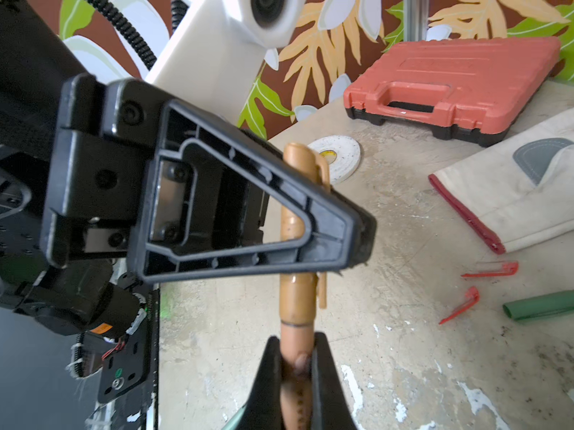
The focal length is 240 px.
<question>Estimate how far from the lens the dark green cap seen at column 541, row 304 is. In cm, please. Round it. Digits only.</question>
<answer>21</answer>
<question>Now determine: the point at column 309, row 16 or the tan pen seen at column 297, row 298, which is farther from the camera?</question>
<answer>point at column 309, row 16</answer>
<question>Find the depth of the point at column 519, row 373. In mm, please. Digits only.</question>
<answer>201</answer>
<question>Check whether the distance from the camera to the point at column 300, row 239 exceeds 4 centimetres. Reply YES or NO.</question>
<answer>YES</answer>
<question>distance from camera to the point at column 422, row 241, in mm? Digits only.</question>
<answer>296</answer>
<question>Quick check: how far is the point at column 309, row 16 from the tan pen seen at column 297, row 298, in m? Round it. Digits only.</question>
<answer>0.59</answer>
